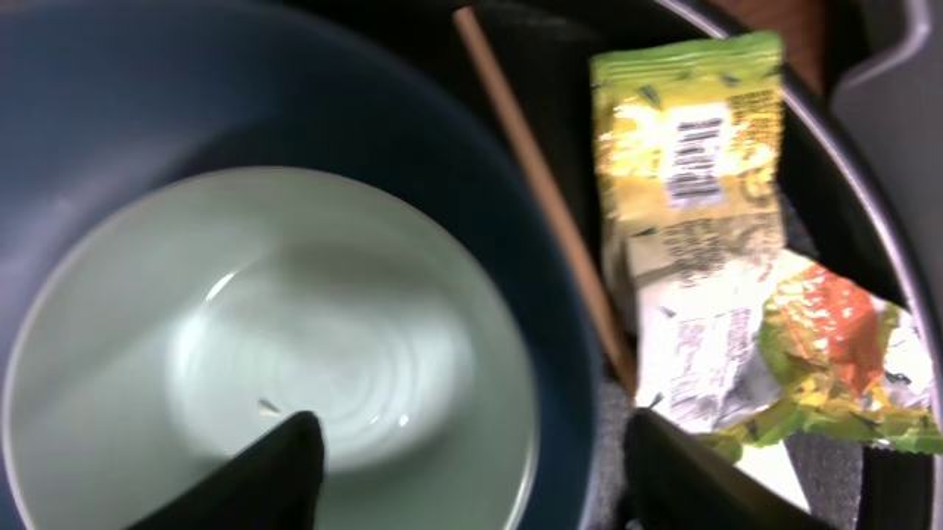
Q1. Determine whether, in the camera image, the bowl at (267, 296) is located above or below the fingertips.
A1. Above.

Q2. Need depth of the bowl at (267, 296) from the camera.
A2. 0.155 metres.

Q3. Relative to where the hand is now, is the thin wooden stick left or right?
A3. Right.

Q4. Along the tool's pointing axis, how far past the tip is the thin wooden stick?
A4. 0.080 metres.

